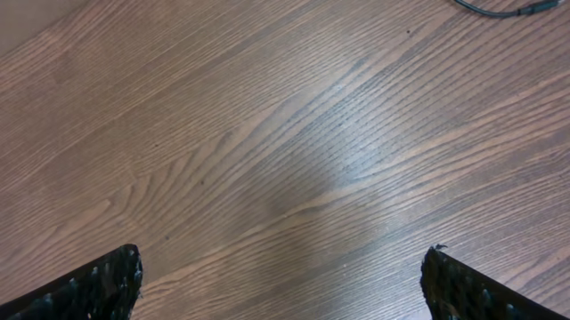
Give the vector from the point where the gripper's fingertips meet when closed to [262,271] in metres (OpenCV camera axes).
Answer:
(-0.027, 0.099, 0.251)

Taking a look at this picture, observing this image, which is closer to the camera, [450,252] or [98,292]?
[98,292]

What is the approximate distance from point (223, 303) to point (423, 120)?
0.321m

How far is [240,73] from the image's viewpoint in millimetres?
359

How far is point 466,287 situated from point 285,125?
11.35 inches

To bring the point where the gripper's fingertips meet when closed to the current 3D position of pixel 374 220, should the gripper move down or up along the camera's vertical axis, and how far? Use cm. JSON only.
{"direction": "down", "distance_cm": 3.5}

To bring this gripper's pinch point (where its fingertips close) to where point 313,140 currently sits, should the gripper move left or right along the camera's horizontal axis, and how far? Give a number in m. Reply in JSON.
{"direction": "right", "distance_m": 0.033}

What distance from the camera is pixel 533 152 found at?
30.9 centimetres

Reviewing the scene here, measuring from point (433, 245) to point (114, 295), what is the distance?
32.6 centimetres

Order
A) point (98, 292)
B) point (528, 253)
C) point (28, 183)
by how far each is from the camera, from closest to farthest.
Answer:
point (98, 292), point (528, 253), point (28, 183)

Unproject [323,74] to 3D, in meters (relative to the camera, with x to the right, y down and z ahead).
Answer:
(0.045, -0.103, 0.344)

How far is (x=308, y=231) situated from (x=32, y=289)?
385mm

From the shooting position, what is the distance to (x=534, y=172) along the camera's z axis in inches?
12.14

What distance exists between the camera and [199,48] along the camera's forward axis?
36.8 centimetres

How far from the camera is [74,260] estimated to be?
1.253 feet

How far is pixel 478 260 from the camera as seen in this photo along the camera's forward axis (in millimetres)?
313

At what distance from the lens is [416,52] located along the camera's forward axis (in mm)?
330

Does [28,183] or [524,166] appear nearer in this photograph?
[524,166]

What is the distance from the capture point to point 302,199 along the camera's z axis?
34.2cm

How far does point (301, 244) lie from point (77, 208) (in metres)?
0.303

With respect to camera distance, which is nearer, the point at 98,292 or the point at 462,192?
the point at 98,292

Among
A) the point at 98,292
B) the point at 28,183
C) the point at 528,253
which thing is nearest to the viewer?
the point at 98,292

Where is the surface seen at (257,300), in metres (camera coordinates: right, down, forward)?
(-0.034, 0.167, 0.346)

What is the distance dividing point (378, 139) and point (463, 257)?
0.523 feet

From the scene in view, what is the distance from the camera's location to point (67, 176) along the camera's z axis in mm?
388

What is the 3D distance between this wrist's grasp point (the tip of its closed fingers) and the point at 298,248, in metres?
0.256

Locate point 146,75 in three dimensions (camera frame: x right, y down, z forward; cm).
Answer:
(-18.2, -11.2, 37.7)
